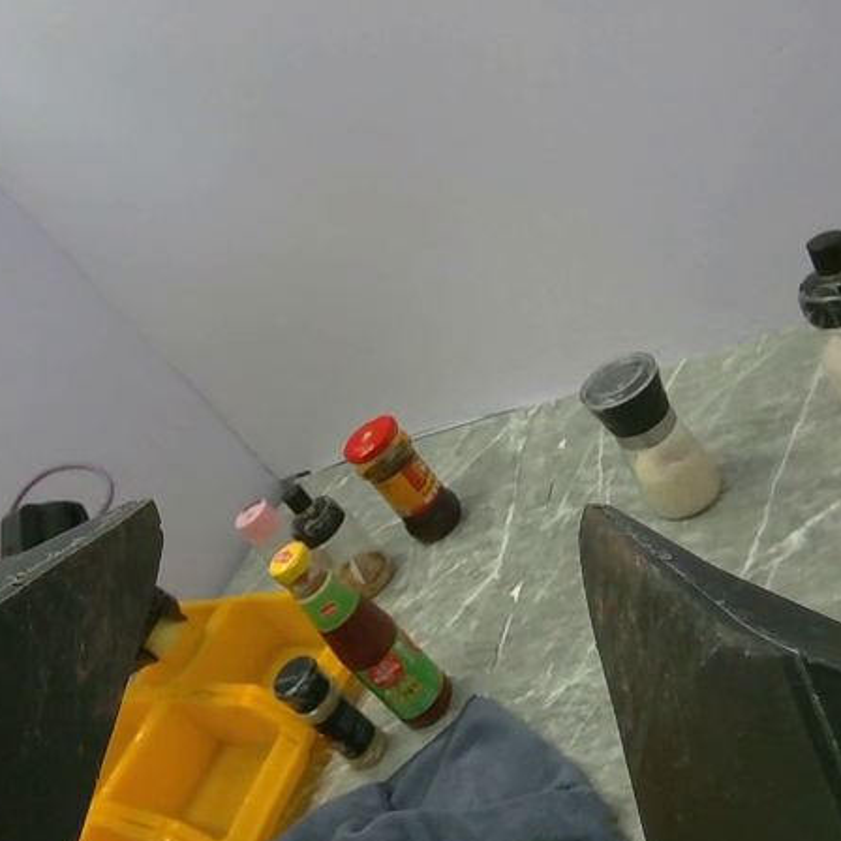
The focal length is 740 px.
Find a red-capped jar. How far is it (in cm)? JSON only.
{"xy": [380, 447], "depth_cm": 74.1}
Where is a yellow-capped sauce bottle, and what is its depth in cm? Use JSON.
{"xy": [363, 635], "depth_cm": 56.0}
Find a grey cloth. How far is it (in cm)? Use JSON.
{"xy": [492, 808], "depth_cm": 47.5}
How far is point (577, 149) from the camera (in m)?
0.678
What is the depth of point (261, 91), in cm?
76.0
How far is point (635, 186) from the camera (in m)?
0.680
